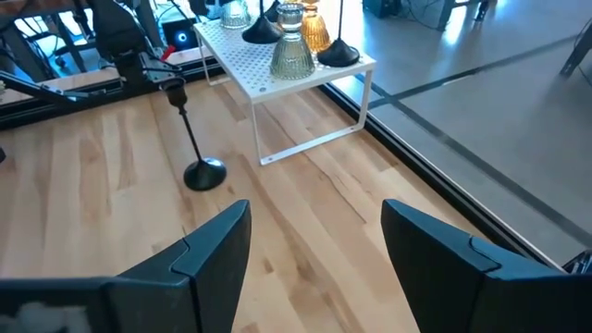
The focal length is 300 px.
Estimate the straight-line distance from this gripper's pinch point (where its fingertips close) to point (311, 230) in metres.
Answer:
0.316

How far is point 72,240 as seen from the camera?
0.413 meters

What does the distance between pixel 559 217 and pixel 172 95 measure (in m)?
1.781

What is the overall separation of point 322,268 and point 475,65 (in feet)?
9.053

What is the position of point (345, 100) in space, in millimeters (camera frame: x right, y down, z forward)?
(105, -132, 619)

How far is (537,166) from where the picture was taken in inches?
64.93

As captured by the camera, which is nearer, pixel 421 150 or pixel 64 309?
pixel 64 309

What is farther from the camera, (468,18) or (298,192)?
(468,18)

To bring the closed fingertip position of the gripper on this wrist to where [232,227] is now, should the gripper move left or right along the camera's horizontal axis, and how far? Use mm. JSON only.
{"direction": "left", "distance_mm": 27}

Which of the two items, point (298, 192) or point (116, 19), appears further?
point (116, 19)

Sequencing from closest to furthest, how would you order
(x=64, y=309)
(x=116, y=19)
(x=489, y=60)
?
(x=64, y=309) < (x=116, y=19) < (x=489, y=60)

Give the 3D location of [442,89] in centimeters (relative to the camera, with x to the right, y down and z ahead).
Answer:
(111.4, -56.6, 224.6)

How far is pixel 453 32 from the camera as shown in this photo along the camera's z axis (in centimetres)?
298.8

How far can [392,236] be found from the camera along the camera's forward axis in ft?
0.317

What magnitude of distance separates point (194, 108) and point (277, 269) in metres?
0.408

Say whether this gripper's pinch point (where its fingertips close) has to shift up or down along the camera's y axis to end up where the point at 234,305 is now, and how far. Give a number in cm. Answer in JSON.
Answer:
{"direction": "down", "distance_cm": 2.2}

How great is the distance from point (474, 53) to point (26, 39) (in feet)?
10.337

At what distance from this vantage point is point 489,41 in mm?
2816

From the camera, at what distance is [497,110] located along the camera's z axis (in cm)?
204.1

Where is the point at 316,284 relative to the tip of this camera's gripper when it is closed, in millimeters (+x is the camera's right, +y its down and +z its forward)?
(17, 126, 254)

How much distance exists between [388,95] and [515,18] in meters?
2.194

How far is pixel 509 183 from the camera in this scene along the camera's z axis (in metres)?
1.575

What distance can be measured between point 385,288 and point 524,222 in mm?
1434

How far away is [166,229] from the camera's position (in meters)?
0.423

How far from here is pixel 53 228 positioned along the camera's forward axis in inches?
16.86

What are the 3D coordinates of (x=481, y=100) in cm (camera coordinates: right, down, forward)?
(133.6, -45.9, 212.9)

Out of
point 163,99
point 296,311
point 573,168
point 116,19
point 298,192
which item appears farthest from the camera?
point 573,168
